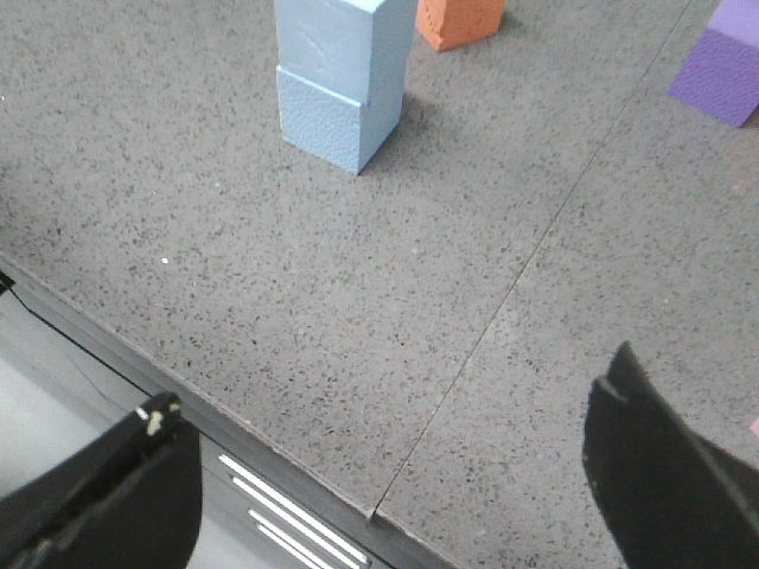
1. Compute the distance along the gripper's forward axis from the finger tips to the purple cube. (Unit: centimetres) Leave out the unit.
35.4
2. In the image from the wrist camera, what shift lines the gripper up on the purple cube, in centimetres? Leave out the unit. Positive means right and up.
[24.3, 5.1]
